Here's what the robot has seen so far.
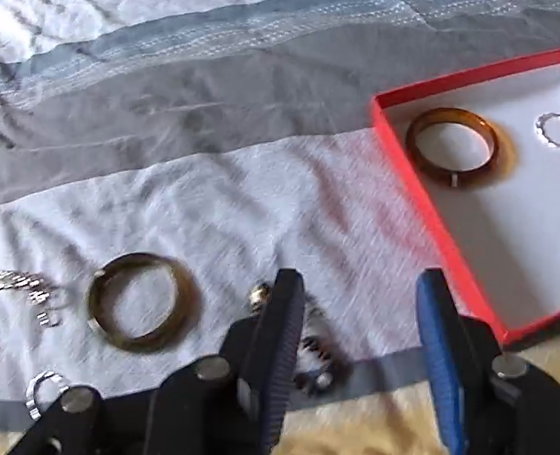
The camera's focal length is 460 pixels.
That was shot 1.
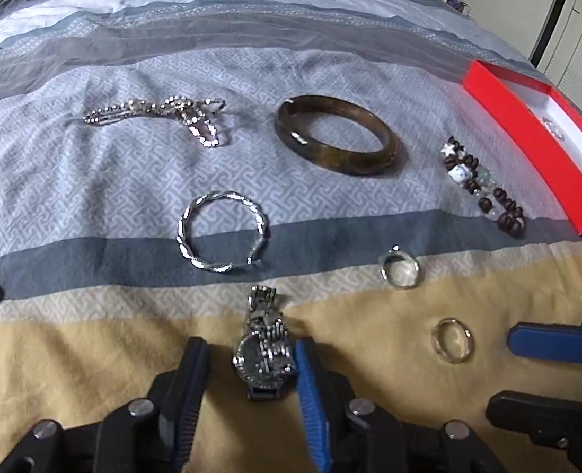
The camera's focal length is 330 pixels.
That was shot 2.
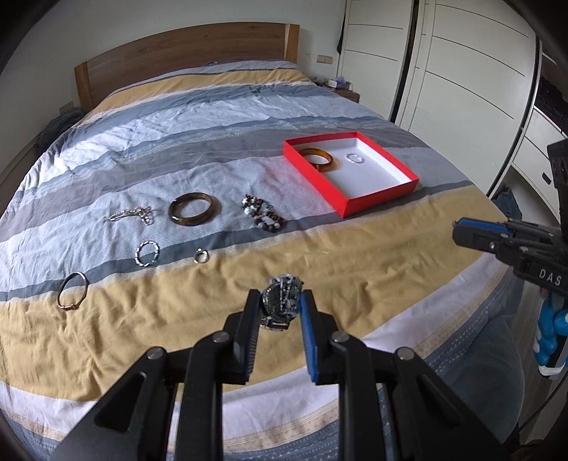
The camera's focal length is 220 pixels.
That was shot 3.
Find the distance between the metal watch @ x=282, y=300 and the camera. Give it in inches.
Along the camera's viewing axis, the metal watch @ x=282, y=300 is 4.5 inches out.
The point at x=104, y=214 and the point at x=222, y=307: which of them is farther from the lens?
When the point at x=104, y=214 and the point at x=222, y=307 are compared by camera distance, the farther is the point at x=104, y=214.
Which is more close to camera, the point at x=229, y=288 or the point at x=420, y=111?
Between the point at x=420, y=111 and the point at x=229, y=288, the nearer to the camera turns out to be the point at x=229, y=288.
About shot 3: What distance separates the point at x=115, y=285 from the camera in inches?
Looking through the camera, the point at x=115, y=285 is about 8.8 inches away.
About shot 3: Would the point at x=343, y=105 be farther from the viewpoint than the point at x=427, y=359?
Yes.
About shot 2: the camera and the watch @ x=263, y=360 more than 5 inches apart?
No.
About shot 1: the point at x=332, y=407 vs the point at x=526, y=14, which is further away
For the point at x=332, y=407 versus the point at x=526, y=14, the deeper object is the point at x=526, y=14.
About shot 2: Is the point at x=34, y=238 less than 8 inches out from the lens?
Yes.
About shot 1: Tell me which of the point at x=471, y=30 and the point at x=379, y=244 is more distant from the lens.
Comparing how far the point at x=471, y=30 and the point at x=379, y=244 are from the camera, the farther is the point at x=471, y=30.
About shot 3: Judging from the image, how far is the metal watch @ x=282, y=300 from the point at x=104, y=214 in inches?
Taking depth into account, the metal watch @ x=282, y=300 and the point at x=104, y=214 are 15.0 inches apart.
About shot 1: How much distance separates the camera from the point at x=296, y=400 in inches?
Relative to the camera, the point at x=296, y=400 sits at a depth of 10.2 inches.
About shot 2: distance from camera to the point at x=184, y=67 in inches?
The distance between the lens and the point at x=184, y=67 is 8.6 inches.
